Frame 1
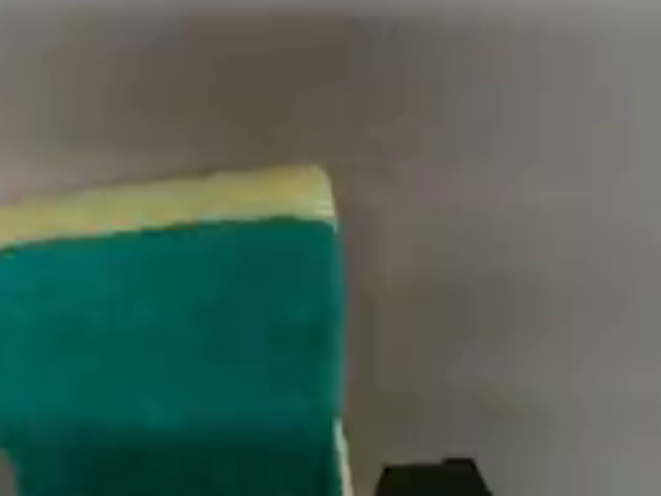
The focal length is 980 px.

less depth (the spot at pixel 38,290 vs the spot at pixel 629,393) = spot at pixel 38,290
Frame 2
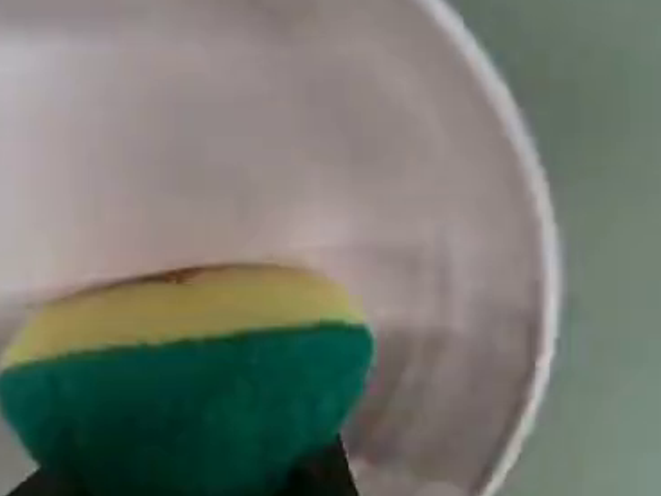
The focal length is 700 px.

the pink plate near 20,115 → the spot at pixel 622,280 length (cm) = 14
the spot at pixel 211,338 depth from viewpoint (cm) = 12
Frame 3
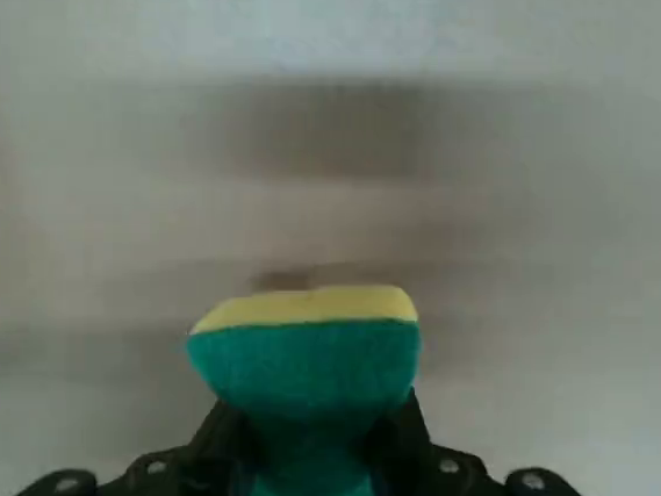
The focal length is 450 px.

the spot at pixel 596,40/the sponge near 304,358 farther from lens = spot at pixel 596,40
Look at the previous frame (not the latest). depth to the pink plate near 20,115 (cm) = 12
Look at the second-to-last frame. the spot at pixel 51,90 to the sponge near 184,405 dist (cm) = 6
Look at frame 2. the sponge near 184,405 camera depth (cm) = 12
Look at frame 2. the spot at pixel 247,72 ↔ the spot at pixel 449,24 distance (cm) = 4
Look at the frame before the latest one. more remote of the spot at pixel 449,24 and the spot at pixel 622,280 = spot at pixel 622,280
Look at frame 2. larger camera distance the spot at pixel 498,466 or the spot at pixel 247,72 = spot at pixel 498,466
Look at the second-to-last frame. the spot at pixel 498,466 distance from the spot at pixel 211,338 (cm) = 7
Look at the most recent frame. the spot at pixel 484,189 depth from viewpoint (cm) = 16
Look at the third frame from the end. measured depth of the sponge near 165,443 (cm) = 17
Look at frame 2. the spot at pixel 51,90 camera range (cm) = 12
